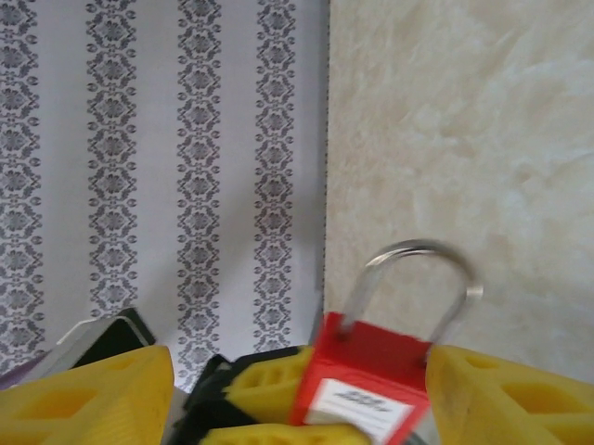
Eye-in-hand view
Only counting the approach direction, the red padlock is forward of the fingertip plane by 0.007 m.
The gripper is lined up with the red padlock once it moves 0.019 m right and 0.014 m down.
